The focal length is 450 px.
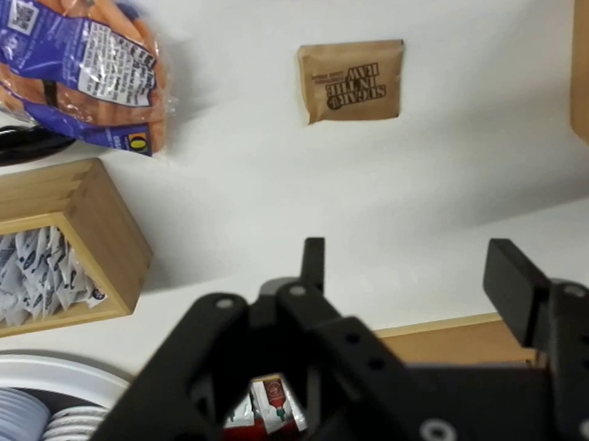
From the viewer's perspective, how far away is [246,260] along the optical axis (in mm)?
381

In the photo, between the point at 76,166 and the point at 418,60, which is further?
the point at 76,166

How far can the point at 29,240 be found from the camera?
29.4 centimetres

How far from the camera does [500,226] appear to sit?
0.35 m

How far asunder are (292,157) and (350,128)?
0.05 metres

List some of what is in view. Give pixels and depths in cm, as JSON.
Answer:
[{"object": "brown paper packet", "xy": [352, 81], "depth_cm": 28.4}, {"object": "counter", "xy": [234, 196], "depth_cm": 34.5}]

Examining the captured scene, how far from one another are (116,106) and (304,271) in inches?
7.17

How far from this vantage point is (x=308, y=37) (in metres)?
0.28

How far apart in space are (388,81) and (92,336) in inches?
13.90

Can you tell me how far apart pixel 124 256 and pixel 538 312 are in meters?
0.28

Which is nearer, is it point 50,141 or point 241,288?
point 50,141

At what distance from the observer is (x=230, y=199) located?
346 mm

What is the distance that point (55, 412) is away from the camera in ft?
1.52

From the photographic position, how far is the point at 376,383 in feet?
0.26

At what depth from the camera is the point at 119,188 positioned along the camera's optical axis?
0.34m

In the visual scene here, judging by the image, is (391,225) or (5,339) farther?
(5,339)

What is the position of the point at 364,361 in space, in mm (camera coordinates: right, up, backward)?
(14, -28, -87)

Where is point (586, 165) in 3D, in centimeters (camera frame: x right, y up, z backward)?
(21.3, 4.0, -31.7)
